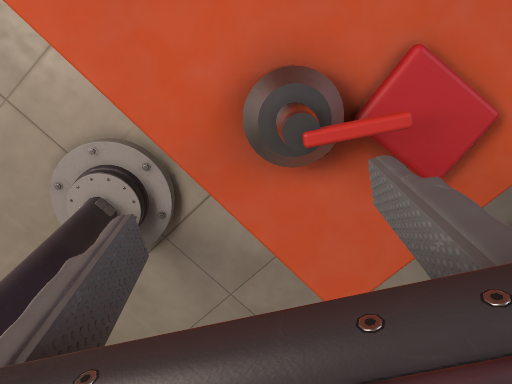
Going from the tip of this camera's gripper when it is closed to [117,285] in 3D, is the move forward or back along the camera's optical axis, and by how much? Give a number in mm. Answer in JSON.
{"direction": "back", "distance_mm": 33}

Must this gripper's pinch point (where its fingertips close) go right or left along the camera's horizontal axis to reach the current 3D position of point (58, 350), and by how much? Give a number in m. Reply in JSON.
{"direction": "left", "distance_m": 0.055}

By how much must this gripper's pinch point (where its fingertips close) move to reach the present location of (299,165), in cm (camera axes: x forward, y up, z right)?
(21.5, 3.5, 4.5)

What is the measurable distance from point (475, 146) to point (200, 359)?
0.452 metres

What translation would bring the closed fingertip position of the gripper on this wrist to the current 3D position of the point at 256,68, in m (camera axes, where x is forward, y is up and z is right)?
(0.218, 0.135, 0.001)

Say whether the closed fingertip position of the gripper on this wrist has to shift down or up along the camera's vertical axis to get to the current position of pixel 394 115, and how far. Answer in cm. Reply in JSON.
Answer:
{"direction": "up", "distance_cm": 7.0}

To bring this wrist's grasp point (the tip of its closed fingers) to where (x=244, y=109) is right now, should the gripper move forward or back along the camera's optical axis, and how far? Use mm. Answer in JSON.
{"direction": "forward", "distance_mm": 197}

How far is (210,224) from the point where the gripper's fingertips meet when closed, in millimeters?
1078

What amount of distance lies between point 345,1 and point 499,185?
10.62 inches

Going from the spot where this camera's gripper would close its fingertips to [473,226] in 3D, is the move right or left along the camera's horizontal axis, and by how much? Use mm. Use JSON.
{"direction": "right", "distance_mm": 59}

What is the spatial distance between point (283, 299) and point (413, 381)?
134.2cm

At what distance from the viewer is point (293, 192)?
450 millimetres

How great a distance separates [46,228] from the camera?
4.098ft

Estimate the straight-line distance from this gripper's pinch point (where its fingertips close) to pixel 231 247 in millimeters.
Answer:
1109

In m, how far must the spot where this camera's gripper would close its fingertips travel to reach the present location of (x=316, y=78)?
0.223

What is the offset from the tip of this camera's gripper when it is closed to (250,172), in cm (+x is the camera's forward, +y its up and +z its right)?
(25.6, 3.0, -0.5)

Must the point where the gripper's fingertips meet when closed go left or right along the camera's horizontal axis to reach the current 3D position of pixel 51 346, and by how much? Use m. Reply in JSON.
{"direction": "left", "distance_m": 0.055}

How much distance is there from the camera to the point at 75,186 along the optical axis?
108.7cm

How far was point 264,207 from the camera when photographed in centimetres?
45.6

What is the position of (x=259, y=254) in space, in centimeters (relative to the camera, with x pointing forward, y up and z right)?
(128.8, -20.5, 1.1)
